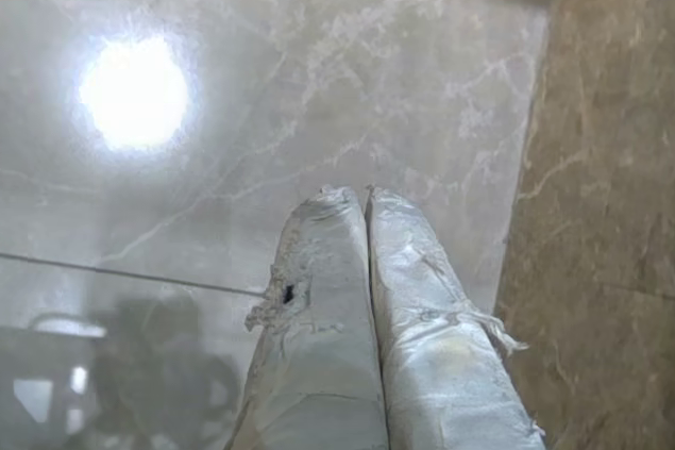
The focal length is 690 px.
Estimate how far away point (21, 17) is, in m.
0.588
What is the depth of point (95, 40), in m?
0.605
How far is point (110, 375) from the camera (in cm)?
63.6
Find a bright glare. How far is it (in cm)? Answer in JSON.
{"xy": [132, 92], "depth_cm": 61.6}
